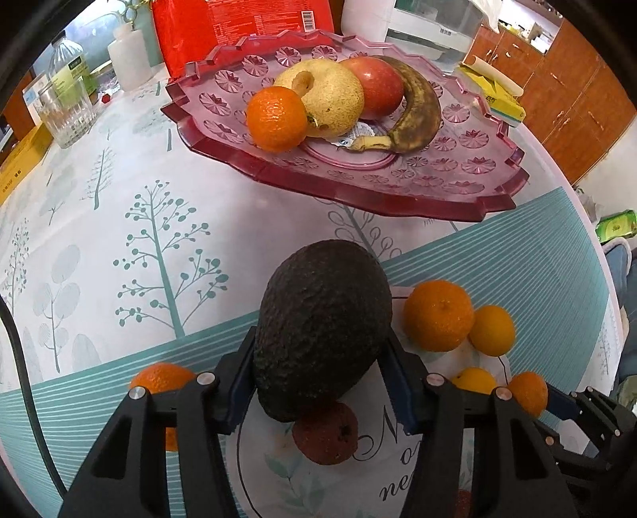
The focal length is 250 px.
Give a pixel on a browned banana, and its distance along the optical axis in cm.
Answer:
(418, 116), 16.4 cm

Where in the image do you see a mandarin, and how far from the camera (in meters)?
(277, 118), 0.119 meters

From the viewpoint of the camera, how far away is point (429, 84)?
0.165 metres

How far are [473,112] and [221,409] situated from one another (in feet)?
0.934

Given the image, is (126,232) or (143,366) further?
(126,232)

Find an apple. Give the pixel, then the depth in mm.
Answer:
(378, 92), 158 mm

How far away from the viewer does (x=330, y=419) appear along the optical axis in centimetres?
9.3

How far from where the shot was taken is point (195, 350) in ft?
0.390

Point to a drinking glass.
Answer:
(66, 116)

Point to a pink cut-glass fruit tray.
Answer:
(438,179)

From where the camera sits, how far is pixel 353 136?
190 millimetres

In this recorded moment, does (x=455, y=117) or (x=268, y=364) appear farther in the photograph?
(x=455, y=117)

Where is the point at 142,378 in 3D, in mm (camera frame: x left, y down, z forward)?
(80, 50, 83)

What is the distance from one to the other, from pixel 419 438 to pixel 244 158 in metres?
0.172

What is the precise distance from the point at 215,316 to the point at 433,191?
0.492 feet

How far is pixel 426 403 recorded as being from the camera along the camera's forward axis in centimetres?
6.7

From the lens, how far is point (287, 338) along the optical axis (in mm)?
83

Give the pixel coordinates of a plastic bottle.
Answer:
(74, 66)

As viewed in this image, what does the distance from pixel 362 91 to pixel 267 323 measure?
0.172m

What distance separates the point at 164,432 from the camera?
6.1cm

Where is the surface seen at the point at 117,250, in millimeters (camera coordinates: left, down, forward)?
(143, -15, 133)

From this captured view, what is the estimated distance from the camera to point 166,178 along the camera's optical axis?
0.520ft

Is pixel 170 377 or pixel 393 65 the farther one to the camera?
pixel 393 65
